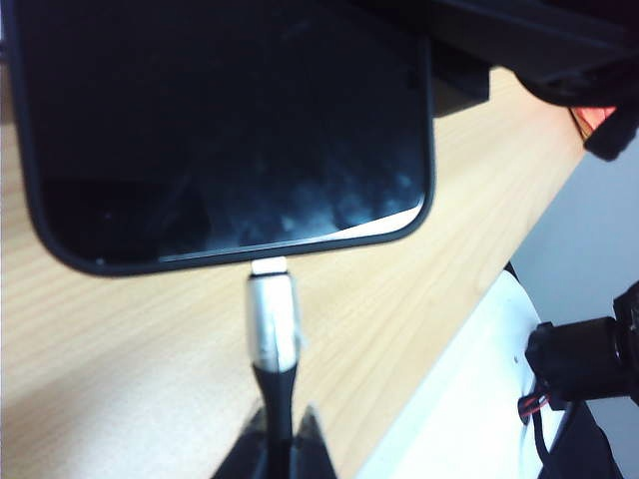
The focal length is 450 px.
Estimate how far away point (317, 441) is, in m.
0.082
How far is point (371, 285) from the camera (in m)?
0.257
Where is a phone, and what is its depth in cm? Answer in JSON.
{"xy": [229, 130], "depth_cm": 8.0}
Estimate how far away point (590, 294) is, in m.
1.371
